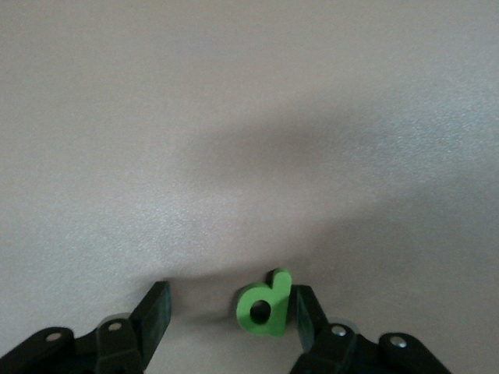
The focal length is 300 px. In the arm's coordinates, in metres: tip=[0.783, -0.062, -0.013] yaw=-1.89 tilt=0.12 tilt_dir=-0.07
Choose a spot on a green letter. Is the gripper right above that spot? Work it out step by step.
Green letter: pixel (265, 306)
Where the gripper would land: (232, 304)
Offset right in the image ≈ 0.018 m
Offset up in the image ≈ 0.003 m
Image right, in the arm's axes = (cos(yaw), sin(yaw)) = (cos(-1.89), sin(-1.89)) = (-0.314, -0.949)
Image up, in the arm's axes = (-sin(yaw), cos(yaw)) = (0.949, -0.314)
Move = offset right × image right + offset up × image up = 0.018 × (-0.314, -0.949) + 0.003 × (0.949, -0.314) = (-0.003, -0.018) m
Target = tip + move = (0.783, -0.062) + (-0.003, -0.018) = (0.780, -0.080) m
Length of the move = √((-0.003)² + (-0.018)²) = 0.018 m
Lined up (within 0.02 m)? 0.018 < 0.02, so yes
